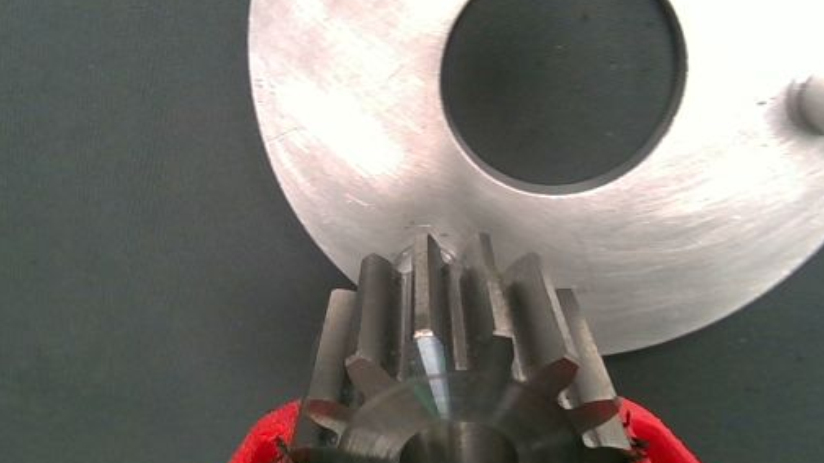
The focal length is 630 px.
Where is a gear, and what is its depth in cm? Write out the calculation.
Location: (462, 427)
Opposite edges: (315, 365), (628, 443)
Apparent size = sqrt((628 - 315)^2 + (443 - 365)^2) = 323 px
Actual size: about 4.1 cm
Depth = focal length * actual size / apparent size = 630 * 4.1 / 323 = 8.0 cm
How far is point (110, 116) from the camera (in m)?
0.157
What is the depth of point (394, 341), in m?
0.082
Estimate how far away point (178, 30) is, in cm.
14.5
